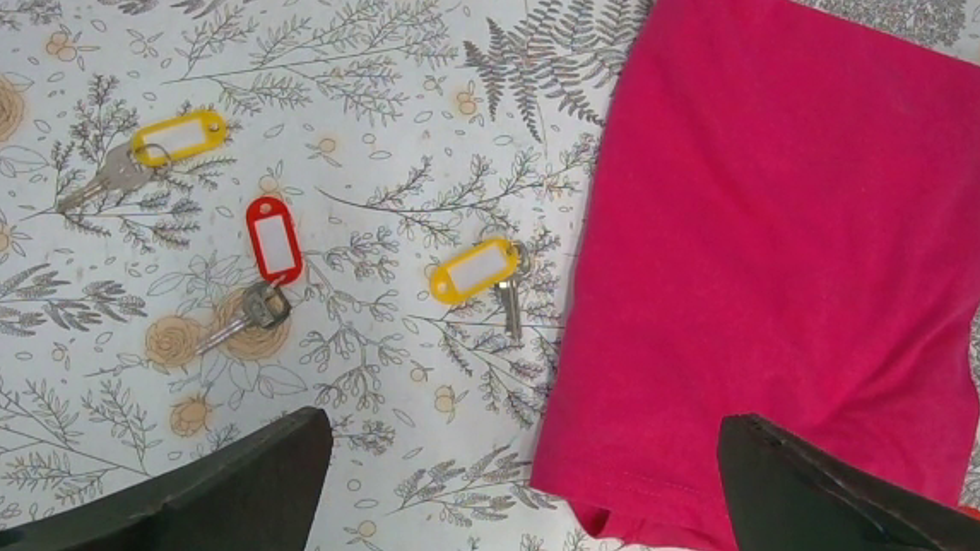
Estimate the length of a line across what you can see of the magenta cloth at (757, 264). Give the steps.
Physical size ≈ 21.1 cm
Edge pixels: (587, 228), (975, 310)
Size in pixels = √((975 − 587)² + (310 − 228)²) = 397 px
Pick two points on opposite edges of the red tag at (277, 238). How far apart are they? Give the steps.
Physical size ≈ 2.2 cm
Edge pixels: (254, 245), (295, 234)
Size in pixels = √((295 − 254)² + (245 − 234)²) = 42 px
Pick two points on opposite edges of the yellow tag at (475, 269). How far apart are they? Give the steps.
Physical size ≈ 5.0 cm
Edge pixels: (431, 292), (517, 249)
Size in pixels = √((517 − 431)² + (292 − 249)²) = 96 px
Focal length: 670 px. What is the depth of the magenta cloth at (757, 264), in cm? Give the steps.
Distance = focal length × physical size ÷ size in pixels = 670 × 21.1 ÷ 397 = 35.6 cm
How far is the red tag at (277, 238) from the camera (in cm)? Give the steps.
Distance = focal length × physical size ÷ size in pixels = 670 × 2.2 ÷ 42 = 35.1 cm
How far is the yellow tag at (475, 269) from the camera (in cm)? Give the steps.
Distance = focal length × physical size ÷ size in pixels = 670 × 5.0 ÷ 96 = 34.9 cm
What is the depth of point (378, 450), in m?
0.337
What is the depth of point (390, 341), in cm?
34.4
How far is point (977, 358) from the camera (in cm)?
36.4
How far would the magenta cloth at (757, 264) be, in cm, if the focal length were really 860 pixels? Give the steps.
Distance = focal length × physical size ÷ size in pixels = 860 × 21.1 ÷ 397 = 45.7 cm
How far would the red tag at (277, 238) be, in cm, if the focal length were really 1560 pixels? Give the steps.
Distance = focal length × physical size ÷ size in pixels = 1560 × 2.2 ÷ 42 = 81.7 cm
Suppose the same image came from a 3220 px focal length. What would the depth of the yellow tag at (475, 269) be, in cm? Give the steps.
Distance = focal length × physical size ÷ size in pixels = 3220 × 5.0 ÷ 96 = 167.7 cm
